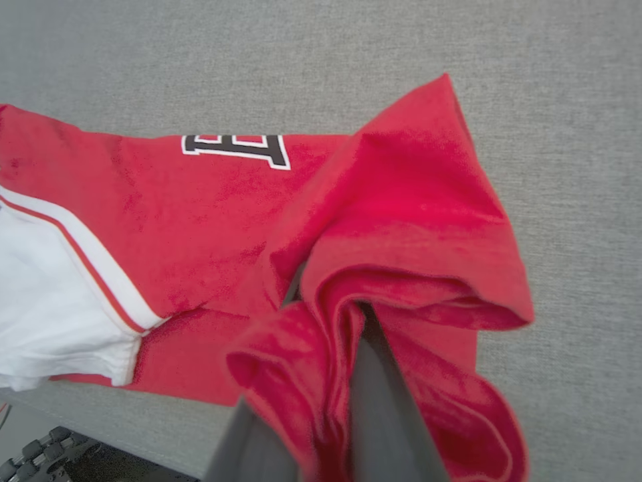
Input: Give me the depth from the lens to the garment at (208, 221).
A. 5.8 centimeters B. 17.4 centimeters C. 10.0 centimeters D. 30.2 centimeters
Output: B
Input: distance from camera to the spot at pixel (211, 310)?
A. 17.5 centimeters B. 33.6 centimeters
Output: A
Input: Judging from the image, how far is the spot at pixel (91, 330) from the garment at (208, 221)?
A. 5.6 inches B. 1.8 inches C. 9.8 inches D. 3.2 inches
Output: D
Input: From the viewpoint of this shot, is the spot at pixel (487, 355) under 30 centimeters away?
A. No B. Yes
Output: B
